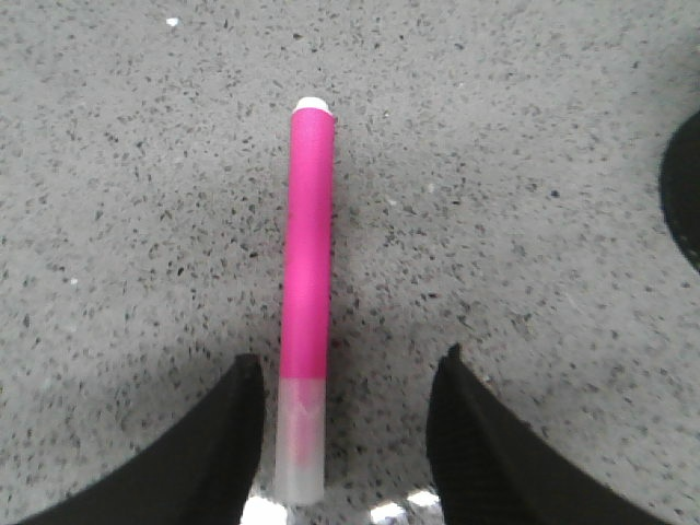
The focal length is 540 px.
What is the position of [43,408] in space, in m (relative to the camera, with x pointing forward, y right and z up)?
(0.175, -0.099, -0.054)

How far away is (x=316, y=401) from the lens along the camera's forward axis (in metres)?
0.169

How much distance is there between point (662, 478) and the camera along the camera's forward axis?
179 mm

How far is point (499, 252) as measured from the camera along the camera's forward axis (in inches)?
7.61

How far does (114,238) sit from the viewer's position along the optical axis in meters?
0.188

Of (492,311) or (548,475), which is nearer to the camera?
(548,475)

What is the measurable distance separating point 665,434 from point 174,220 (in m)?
0.183

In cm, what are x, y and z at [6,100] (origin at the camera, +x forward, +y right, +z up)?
(19.7, -12.5, 5.1)

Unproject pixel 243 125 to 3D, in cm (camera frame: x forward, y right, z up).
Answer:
(20.0, -4.0, 4.3)

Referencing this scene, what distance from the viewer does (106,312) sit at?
183 millimetres

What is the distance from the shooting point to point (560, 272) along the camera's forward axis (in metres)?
0.193

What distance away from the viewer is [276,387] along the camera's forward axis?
0.590 ft

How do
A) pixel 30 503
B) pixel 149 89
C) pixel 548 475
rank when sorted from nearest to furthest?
pixel 548 475
pixel 30 503
pixel 149 89

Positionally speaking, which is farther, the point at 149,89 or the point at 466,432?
the point at 149,89

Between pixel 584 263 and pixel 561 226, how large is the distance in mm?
15

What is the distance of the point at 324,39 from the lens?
0.209m

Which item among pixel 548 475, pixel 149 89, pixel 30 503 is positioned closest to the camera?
pixel 548 475

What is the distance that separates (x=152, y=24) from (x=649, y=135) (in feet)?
0.633

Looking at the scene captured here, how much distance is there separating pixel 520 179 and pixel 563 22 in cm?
6.9

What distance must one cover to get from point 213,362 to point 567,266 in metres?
0.127

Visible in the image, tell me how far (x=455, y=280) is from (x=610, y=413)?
6.7cm

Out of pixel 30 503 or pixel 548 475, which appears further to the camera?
pixel 30 503

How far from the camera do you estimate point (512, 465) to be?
75 millimetres
